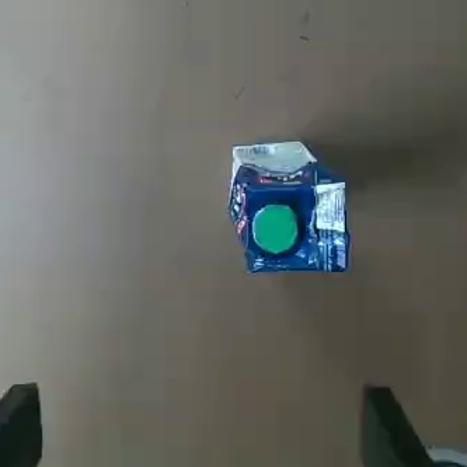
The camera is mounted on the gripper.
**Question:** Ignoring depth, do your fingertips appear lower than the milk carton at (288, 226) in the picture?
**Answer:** yes

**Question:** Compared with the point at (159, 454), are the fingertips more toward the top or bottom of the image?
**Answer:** top

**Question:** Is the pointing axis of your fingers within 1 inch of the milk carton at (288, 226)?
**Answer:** no

